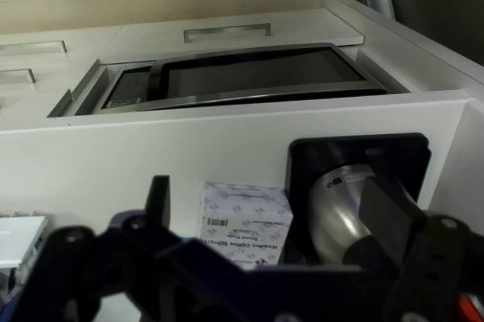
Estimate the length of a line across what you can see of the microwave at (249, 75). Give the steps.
Actual span ≈ 55.4 cm
Endpoints: (106, 85), (360, 68)
Apparent span = sqrt((360 - 106)^2 + (85 - 68)^2) = 255 px
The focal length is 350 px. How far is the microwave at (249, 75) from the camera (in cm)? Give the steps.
Distance = focal length * actual span / apparent span = 350 * 55.4 / 255 = 76.0 cm
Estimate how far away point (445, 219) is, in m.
0.117
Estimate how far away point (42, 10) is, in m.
1.328
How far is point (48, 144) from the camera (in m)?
0.586
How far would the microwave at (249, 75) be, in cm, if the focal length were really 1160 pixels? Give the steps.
Distance = focal length * actual span / apparent span = 1160 * 55.4 / 255 = 252.0 cm
